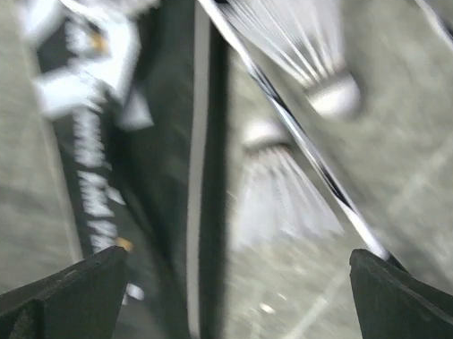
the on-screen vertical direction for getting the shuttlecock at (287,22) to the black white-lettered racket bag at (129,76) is down
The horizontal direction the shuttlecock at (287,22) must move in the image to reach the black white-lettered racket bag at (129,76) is left.
